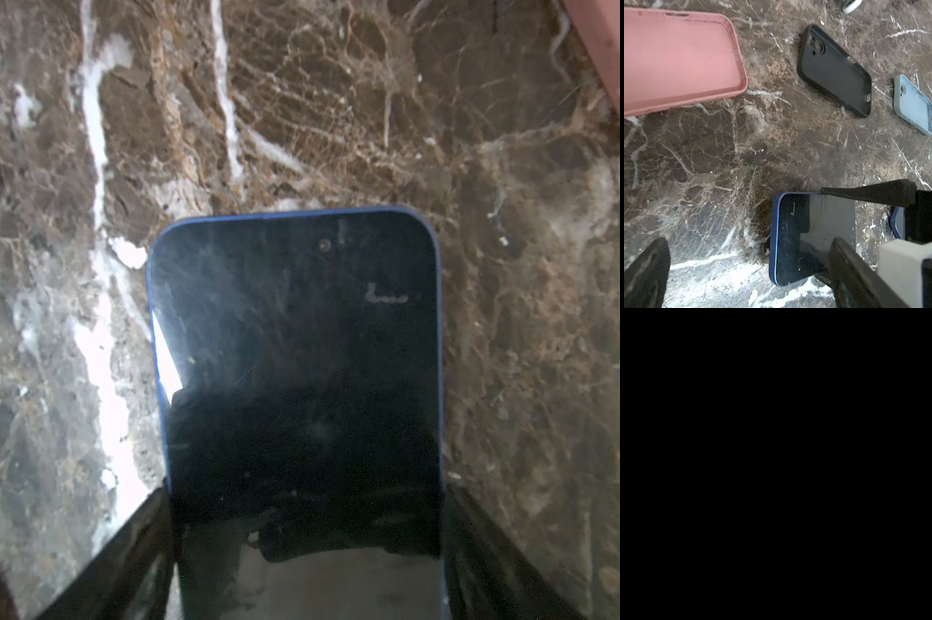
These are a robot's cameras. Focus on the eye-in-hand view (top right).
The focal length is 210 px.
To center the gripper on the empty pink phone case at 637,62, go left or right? left
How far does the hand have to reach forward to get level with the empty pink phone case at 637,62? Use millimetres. about 108 mm
